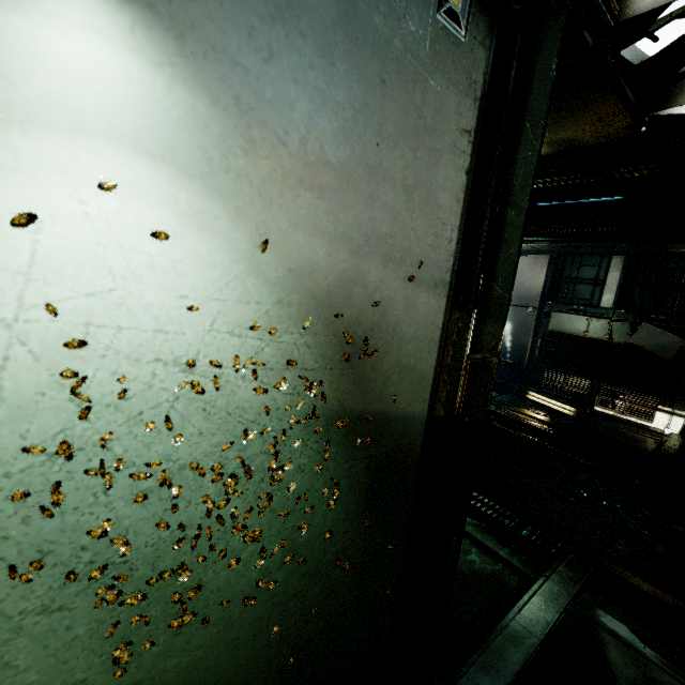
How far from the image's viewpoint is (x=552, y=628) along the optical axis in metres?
3.06

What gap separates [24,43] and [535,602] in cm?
472

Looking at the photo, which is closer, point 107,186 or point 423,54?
point 107,186

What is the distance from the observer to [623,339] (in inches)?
371

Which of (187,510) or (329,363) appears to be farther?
(329,363)

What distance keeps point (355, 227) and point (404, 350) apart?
465mm

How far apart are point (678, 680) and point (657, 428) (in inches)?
327

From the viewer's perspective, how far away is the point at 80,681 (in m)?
0.76

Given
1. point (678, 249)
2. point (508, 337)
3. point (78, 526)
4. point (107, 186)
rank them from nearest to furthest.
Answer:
1. point (107, 186)
2. point (78, 526)
3. point (678, 249)
4. point (508, 337)

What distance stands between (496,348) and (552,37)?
50.2 inches

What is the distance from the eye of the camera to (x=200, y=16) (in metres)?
0.64

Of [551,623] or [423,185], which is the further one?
[551,623]

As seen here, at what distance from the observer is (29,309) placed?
58 centimetres

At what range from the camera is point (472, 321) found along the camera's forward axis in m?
1.45

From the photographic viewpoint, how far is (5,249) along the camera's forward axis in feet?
1.78

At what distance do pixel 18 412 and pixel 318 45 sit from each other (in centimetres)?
97

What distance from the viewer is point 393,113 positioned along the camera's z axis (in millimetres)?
958

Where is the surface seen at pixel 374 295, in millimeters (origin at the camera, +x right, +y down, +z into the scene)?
(98, -144, 1062)

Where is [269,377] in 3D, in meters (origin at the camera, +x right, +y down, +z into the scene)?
(-0.19, 0.09, 0.89)

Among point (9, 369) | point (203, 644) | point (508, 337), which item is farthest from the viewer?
point (508, 337)

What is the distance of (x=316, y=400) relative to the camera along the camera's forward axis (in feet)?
3.31

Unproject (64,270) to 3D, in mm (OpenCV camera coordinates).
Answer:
(-481, -125, 594)

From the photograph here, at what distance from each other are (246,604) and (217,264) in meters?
0.84
